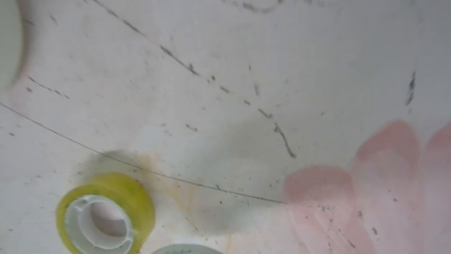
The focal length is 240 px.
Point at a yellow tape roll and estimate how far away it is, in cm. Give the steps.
Pixel: (113, 193)
Edges: (66, 246), (149, 197)
Size in pixels = √((149 - 66)² + (246 - 197)²) = 96 px
Actual size ≈ 4.9 cm
Distance = focal length · actual size / size in pixels = 240 · 4.9 / 96 = 12.2 cm
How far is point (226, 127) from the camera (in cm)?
12.1
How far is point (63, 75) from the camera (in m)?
0.120
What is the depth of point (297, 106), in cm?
11.6
